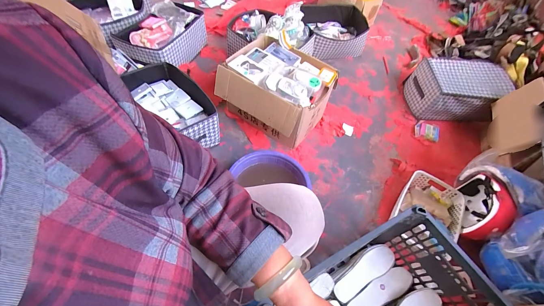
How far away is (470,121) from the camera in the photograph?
1226mm

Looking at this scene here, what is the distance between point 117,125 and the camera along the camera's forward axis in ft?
0.581

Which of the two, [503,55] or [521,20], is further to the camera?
[521,20]

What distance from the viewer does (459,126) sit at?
4.157ft

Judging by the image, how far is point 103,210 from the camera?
6.94 inches

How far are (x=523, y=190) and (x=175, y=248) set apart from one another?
1.045 metres

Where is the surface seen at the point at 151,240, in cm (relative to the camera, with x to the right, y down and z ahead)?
(-11.1, 8.1, 21.7)

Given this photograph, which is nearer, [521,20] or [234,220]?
[234,220]

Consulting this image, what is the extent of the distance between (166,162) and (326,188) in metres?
0.781

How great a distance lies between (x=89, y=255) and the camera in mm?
173

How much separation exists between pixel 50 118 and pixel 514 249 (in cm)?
99.0

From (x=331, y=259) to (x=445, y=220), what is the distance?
0.573m

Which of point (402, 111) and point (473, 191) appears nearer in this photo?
point (473, 191)

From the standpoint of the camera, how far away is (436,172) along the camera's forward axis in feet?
3.408

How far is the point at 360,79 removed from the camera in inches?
53.23

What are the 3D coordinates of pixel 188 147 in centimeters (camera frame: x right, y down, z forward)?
(-11.1, -0.7, 31.5)

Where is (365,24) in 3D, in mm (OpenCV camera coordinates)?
(583, -806, 1473)

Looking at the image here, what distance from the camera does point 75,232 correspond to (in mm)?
164

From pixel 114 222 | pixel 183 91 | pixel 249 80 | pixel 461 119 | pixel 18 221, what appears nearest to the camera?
pixel 18 221

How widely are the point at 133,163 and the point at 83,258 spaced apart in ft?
0.243

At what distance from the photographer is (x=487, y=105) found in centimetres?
112.0

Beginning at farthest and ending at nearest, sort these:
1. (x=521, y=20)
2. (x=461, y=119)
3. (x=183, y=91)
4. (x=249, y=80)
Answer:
(x=521, y=20), (x=461, y=119), (x=183, y=91), (x=249, y=80)

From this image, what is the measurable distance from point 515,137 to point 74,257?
120.1 cm
